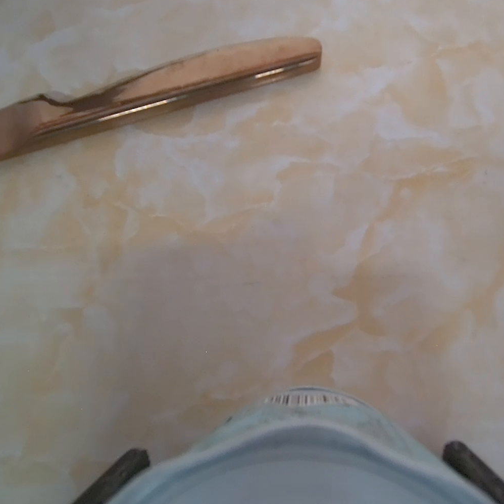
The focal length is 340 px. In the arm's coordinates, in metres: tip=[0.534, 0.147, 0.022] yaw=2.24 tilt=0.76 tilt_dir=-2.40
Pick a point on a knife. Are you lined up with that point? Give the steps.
Knife: pixel (47, 120)
Where the gripper would land if lowered straight down: (291, 457)
Offset right in the image: about -0.089 m
Offset up in the image: about 0.105 m
Image right, in the arm's axes = (cos(yaw), sin(yaw)) = (cos(2.24), sin(2.24)) = (-0.620, 0.784)
Image up, in the arm's axes = (-sin(yaw), cos(yaw)) = (-0.784, -0.620)
Move = offset right * image right + offset up * image up = -0.089 * (-0.620, 0.784) + 0.105 * (-0.784, -0.620) = (-0.027, -0.135) m
Goal = tip + move = (0.534, 0.147) + (-0.027, -0.135) = (0.507, 0.012) m
Length of the move = sqrt((-0.027)^2 + (-0.135)^2) = 0.138 m
Lined up (within 0.02 m)? 0.138 >= 0.02, so no
